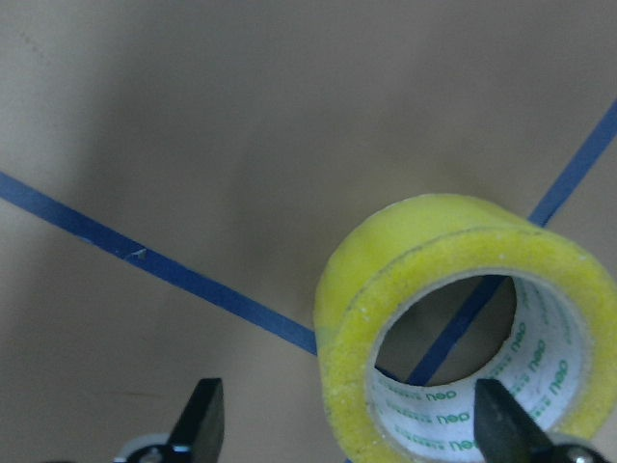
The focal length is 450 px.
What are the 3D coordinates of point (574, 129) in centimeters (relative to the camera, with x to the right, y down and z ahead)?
(11.0, -4.3, 18.7)

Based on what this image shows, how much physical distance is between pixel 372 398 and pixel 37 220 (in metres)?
0.150

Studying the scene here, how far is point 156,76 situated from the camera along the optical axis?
170 mm

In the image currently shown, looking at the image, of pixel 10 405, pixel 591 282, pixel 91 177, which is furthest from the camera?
pixel 10 405

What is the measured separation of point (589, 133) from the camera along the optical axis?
0.188 metres

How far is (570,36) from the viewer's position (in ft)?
0.580

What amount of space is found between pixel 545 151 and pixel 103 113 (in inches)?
7.09

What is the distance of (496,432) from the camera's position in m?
0.130

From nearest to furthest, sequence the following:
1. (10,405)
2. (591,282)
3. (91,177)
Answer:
(591,282) → (91,177) → (10,405)

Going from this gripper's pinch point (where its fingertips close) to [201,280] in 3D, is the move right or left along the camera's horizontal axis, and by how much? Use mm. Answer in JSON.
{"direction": "left", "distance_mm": 60}

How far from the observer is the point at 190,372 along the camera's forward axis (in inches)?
8.11

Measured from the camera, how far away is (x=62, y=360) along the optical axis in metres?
0.200

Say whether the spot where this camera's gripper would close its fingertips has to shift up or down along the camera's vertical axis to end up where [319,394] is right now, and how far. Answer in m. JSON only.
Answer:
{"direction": "down", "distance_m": 0.020}

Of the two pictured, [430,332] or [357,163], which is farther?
[430,332]

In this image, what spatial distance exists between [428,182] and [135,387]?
0.161 meters

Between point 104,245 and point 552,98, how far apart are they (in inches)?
7.65

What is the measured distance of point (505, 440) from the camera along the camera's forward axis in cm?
12.3

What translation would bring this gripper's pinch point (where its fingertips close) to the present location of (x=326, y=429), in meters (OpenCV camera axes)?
(-0.005, 0.039, 0.060)

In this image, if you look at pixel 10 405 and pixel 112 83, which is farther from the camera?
pixel 10 405

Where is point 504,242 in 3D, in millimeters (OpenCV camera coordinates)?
(64, 3, 148)

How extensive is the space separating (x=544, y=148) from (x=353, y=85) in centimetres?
8.6

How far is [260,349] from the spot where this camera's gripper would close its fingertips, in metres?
0.057

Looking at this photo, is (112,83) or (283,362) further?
(283,362)

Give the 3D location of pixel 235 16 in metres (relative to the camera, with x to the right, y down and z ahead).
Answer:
(-0.028, -0.081, 0.166)

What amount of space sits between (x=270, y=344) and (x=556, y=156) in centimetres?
15.0

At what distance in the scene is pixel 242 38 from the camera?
0.553 feet

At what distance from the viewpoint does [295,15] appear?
168 millimetres
